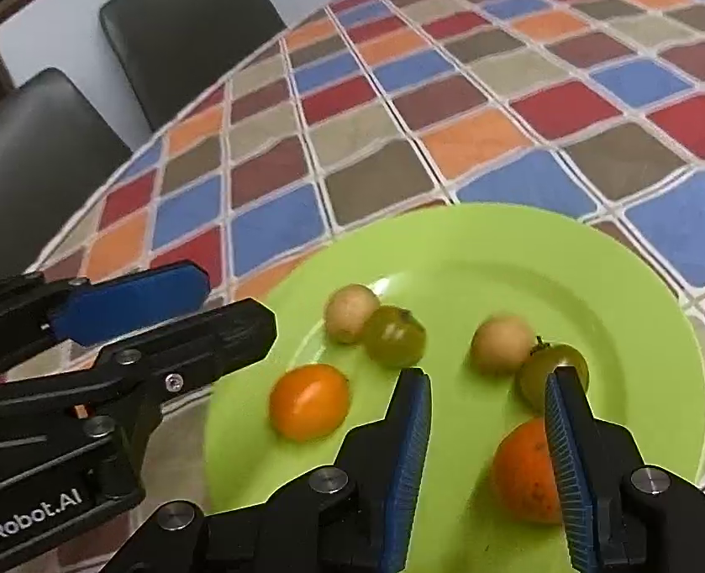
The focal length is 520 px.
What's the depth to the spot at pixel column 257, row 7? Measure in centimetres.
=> 103.8 cm
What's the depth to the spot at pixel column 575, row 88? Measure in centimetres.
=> 35.4 cm
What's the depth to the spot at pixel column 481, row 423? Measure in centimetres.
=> 20.8 cm
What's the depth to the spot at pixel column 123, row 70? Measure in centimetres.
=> 94.6 cm
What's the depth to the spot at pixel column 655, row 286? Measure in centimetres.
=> 20.0 cm
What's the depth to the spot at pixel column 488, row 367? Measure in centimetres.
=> 21.5 cm
